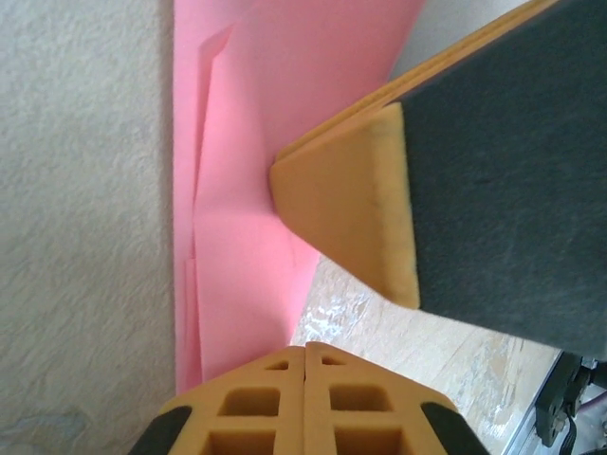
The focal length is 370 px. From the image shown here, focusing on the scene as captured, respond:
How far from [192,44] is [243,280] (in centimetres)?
5.2

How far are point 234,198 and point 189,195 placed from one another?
0.011 metres

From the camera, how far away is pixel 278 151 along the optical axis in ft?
0.289

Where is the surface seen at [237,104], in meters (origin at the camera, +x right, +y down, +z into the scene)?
(-0.013, -0.026, 0.078)

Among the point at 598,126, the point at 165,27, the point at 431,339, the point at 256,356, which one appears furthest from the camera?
the point at 431,339

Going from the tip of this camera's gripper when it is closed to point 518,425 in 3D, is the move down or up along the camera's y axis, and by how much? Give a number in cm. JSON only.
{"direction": "down", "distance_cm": 11.9}

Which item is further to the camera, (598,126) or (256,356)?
(256,356)

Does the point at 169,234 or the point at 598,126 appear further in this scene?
the point at 169,234

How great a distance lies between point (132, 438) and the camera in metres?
0.080

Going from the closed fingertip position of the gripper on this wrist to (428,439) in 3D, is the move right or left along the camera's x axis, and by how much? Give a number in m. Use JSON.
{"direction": "right", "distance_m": 0.018}

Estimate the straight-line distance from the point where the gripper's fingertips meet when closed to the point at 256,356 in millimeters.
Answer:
13

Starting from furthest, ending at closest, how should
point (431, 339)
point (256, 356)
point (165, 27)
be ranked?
point (431, 339) > point (256, 356) > point (165, 27)

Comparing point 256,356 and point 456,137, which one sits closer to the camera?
point 456,137

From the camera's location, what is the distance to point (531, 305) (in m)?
0.056

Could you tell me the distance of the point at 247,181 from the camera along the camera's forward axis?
84 mm

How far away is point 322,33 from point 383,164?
0.165ft

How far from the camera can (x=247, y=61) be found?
78 millimetres

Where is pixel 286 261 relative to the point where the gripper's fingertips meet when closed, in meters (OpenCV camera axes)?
(-0.004, -0.025, 0.003)

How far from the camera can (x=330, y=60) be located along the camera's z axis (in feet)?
0.304

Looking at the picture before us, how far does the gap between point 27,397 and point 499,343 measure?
226mm

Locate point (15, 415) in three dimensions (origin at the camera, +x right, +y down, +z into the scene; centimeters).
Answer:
(-5.0, 3.4, 6.5)

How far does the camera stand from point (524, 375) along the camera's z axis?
10.35 inches

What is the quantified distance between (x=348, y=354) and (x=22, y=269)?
6.5 cm

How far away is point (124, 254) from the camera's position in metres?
0.071

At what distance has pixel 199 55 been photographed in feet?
0.234

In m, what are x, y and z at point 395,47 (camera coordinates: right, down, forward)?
(0.028, -0.051, 0.107)

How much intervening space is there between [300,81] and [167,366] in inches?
2.85
